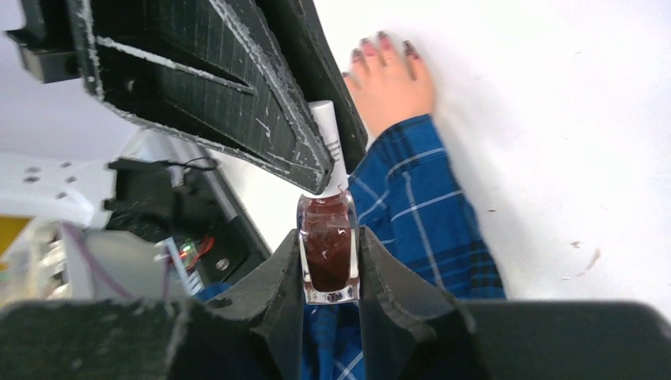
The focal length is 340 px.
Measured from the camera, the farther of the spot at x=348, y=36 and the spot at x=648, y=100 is the spot at x=348, y=36.
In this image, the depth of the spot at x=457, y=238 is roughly eleven inches.
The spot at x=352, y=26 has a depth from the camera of eighteen inches.
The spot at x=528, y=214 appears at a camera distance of twelve inches.
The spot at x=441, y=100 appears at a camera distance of fourteen inches.
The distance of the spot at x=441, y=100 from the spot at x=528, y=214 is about six inches.
